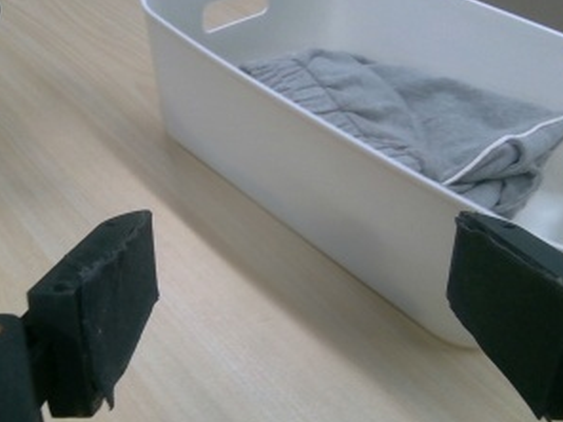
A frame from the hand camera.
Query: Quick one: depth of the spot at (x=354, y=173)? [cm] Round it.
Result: Its depth is about 18 centimetres.
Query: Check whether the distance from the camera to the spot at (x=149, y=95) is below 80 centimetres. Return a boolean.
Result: true
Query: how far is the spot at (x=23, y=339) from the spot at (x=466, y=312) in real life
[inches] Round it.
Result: Just about 3 inches.
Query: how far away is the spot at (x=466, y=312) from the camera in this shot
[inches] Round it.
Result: The depth is 4 inches.
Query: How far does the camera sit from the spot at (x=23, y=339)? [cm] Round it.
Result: About 6 centimetres from the camera.
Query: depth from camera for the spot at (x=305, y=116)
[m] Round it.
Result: Its depth is about 0.18 metres.
